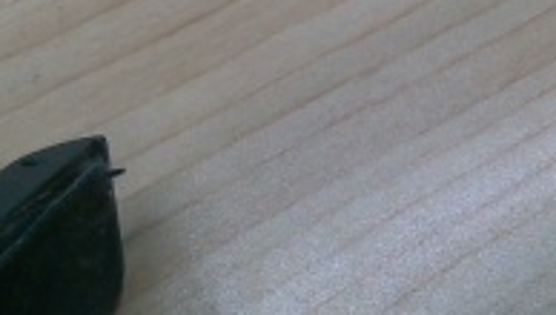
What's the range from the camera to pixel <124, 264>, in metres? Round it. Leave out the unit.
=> 0.10
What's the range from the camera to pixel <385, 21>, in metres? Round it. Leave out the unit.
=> 0.11
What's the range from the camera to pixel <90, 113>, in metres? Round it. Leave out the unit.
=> 0.11
